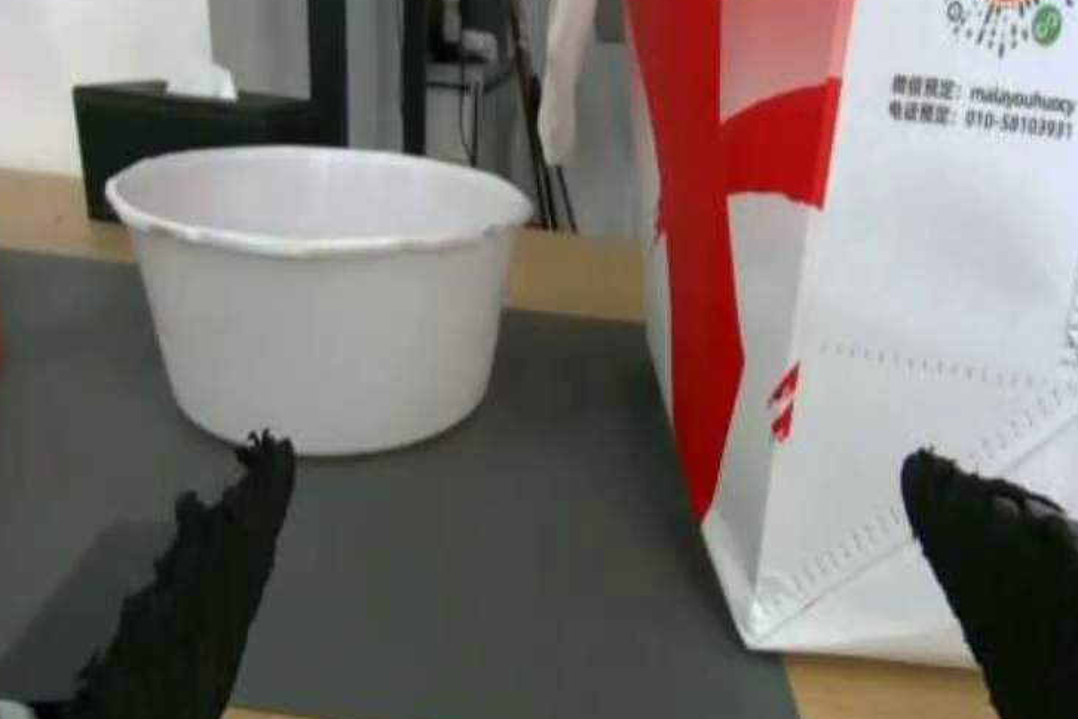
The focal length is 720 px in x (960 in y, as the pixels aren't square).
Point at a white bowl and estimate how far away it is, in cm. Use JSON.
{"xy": [322, 281], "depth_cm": 33.5}
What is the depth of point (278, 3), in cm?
96.7
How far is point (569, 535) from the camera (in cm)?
35.8
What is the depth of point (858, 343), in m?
0.254
